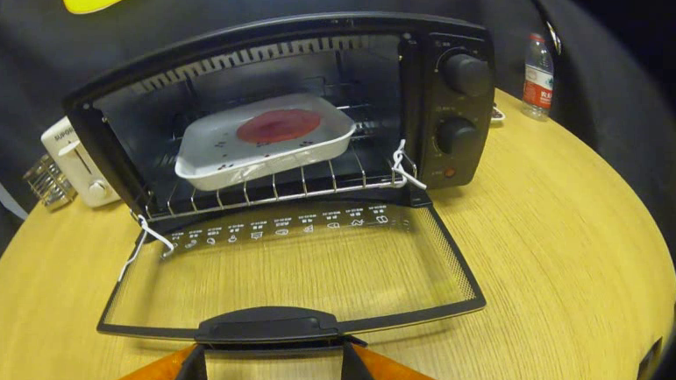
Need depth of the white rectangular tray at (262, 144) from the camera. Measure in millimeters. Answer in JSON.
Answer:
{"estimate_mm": 226}
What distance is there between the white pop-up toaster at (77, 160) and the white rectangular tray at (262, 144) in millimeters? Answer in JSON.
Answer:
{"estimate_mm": 254}
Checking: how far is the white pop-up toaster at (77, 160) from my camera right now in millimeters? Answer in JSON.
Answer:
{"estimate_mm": 248}
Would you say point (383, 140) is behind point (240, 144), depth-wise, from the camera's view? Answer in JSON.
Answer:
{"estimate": true}
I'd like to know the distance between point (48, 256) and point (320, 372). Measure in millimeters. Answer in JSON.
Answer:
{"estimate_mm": 418}
